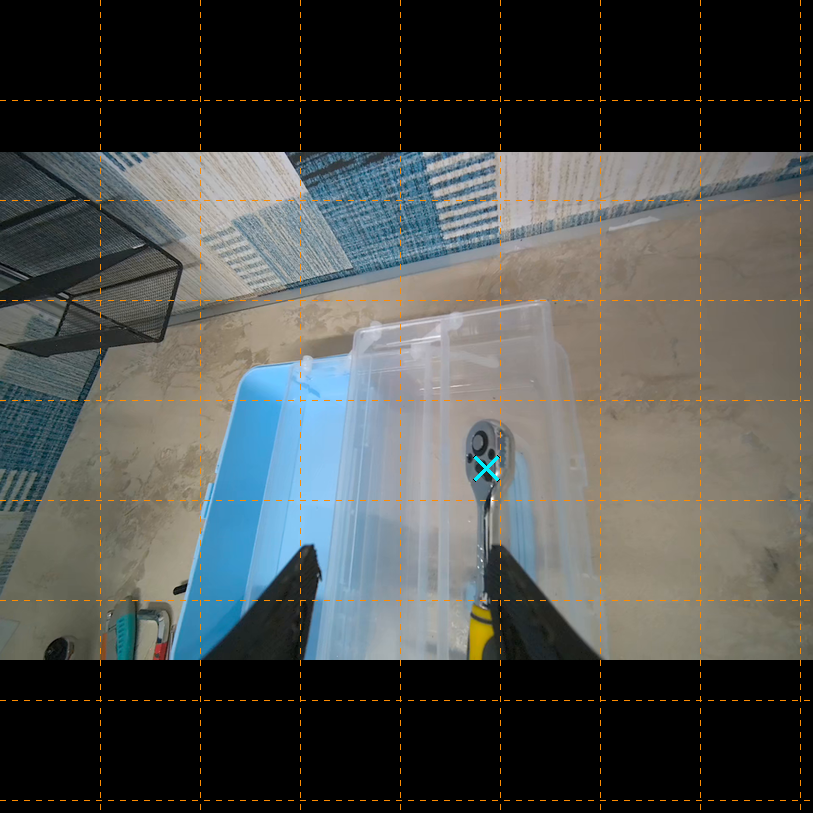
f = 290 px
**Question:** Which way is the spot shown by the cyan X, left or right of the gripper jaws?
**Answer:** right

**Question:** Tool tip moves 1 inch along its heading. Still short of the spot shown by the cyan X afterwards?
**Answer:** Yes

